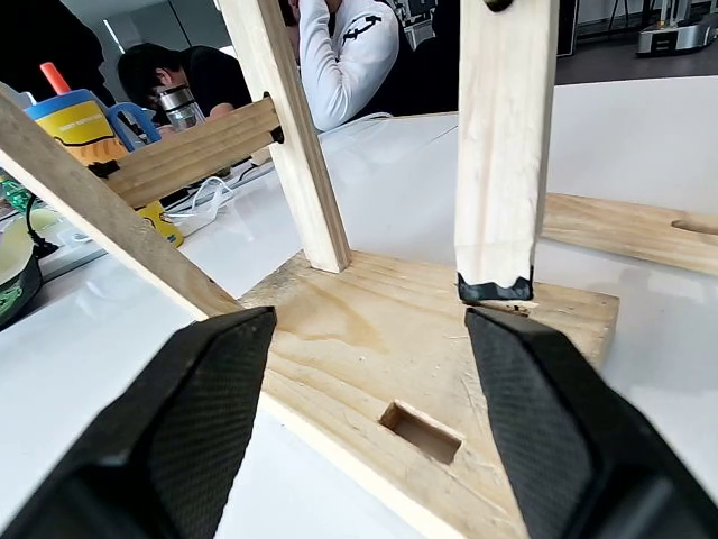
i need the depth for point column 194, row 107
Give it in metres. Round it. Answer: 0.70 metres
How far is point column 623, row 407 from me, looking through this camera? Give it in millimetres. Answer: 55 millimetres
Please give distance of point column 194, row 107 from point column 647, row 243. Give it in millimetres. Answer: 797 millimetres
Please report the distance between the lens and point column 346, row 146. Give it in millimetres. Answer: 680 millimetres
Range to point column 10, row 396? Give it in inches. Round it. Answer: 12 inches
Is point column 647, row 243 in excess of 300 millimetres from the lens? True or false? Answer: false
